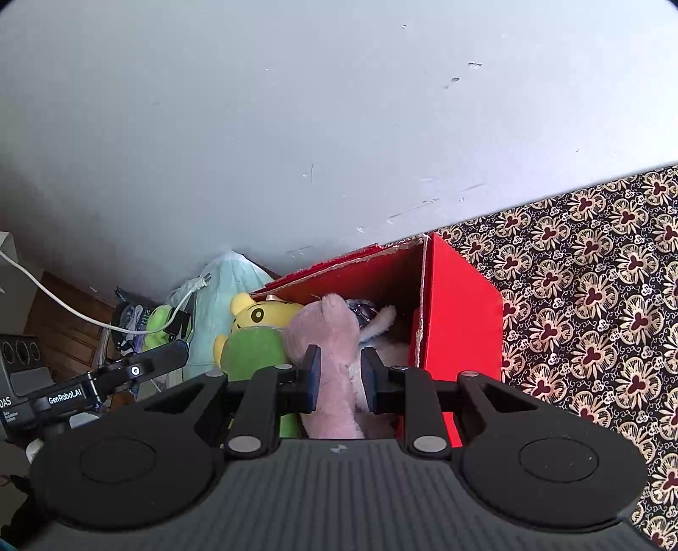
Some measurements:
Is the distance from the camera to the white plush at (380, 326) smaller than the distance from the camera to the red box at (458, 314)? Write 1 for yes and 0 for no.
0
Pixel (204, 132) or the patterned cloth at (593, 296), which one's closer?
the patterned cloth at (593, 296)
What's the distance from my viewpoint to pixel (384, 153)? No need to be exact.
13 inches
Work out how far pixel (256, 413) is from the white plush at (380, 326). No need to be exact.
9 inches
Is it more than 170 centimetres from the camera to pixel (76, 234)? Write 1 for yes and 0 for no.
0
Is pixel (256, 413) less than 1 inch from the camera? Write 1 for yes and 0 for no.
0
